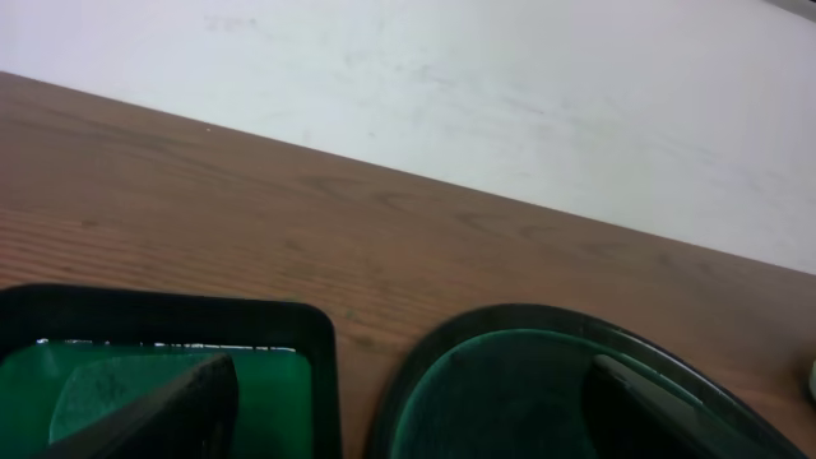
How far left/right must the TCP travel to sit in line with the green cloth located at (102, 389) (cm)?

15.3 to the left

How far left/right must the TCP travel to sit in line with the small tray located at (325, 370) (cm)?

5.2 to the left

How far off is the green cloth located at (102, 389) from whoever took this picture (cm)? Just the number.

20.5

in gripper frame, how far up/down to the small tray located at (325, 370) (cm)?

12.2 down

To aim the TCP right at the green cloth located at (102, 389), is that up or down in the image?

down

